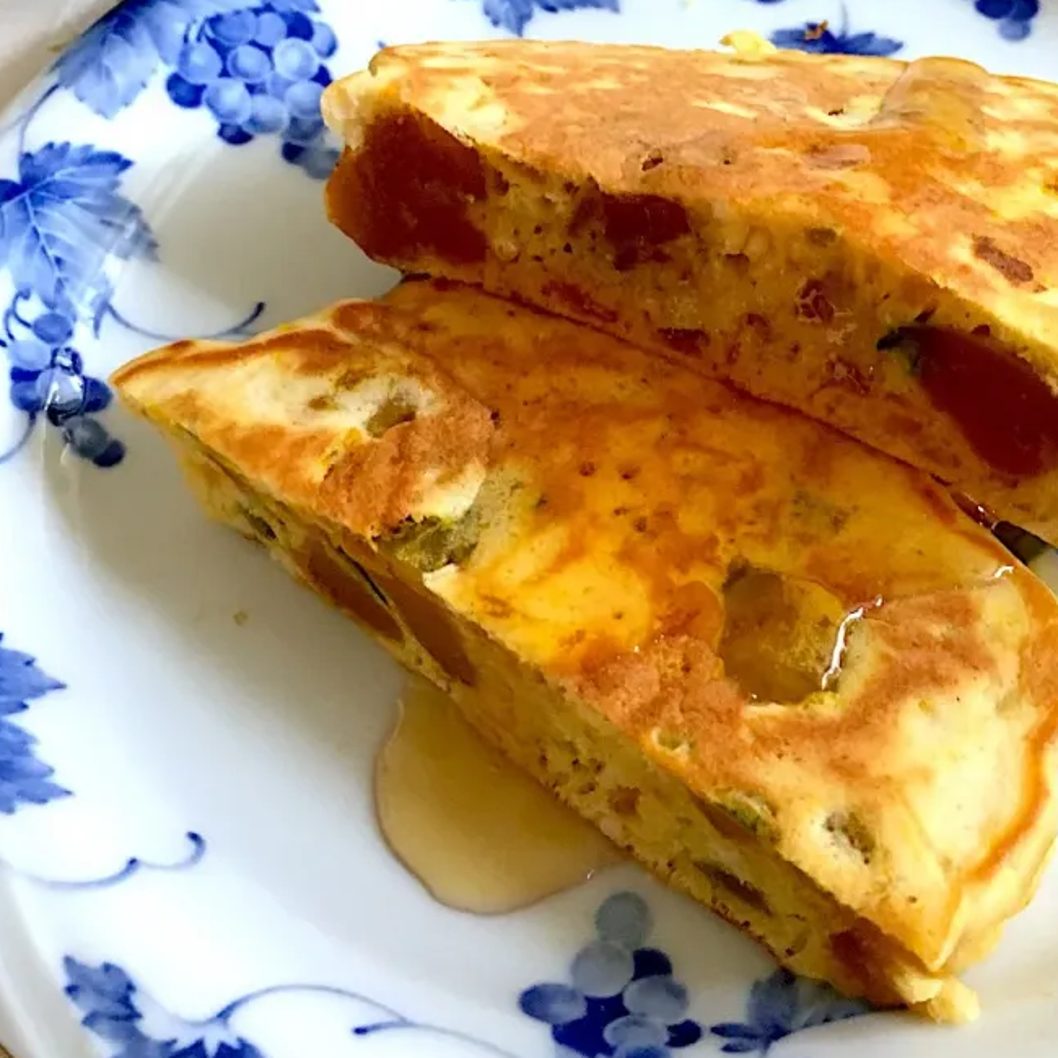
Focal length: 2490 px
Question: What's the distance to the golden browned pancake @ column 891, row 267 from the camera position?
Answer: ~30.6 cm

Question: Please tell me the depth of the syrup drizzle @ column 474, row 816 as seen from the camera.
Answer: ~30.6 cm

